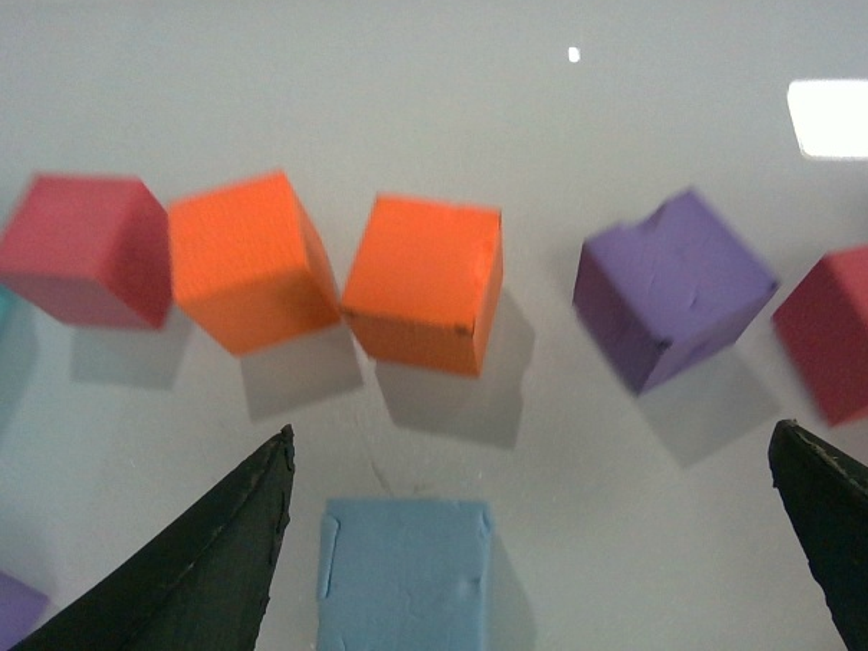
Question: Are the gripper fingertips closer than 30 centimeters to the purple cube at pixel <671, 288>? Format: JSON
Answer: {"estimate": true}

